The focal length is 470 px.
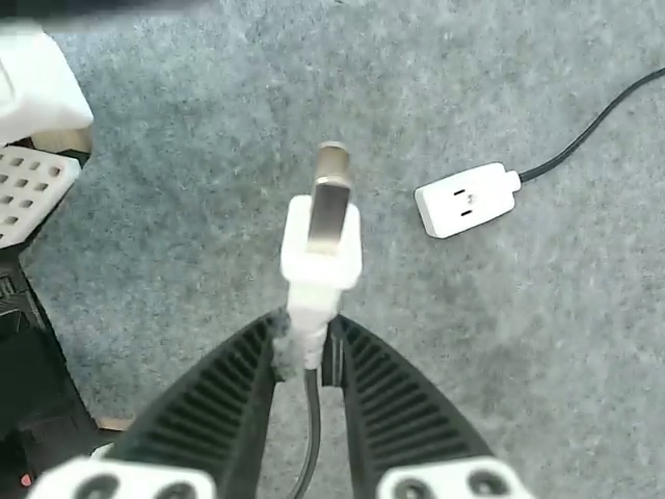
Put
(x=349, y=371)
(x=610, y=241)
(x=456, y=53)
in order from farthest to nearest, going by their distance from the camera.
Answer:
(x=610, y=241) > (x=456, y=53) > (x=349, y=371)

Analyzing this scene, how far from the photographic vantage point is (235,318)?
0.266 metres

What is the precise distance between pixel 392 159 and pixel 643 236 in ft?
0.568

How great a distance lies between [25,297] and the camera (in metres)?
0.246

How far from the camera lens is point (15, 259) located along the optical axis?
0.795ft

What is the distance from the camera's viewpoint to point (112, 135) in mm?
242

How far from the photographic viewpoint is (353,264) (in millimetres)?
110

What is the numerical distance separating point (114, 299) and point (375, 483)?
0.716 ft

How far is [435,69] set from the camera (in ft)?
0.870

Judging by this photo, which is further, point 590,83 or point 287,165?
point 590,83

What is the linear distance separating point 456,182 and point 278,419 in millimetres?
171

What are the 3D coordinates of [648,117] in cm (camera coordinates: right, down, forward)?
(19.0, -8.2, 29.1)

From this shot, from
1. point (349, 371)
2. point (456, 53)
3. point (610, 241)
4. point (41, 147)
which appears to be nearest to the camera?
point (349, 371)

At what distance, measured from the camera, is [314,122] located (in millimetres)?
258

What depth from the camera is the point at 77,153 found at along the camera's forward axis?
239 millimetres

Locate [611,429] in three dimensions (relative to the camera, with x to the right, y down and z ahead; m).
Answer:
(0.180, 0.121, 0.314)

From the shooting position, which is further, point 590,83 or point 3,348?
point 590,83

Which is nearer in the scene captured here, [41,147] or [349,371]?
[349,371]

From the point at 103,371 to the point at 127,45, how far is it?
0.174 m

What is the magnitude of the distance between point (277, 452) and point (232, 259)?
12.0 cm

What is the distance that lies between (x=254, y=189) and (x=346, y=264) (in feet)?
0.525

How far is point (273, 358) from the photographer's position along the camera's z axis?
115 mm

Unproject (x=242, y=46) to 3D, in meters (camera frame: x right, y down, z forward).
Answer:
(-0.053, -0.107, 0.247)
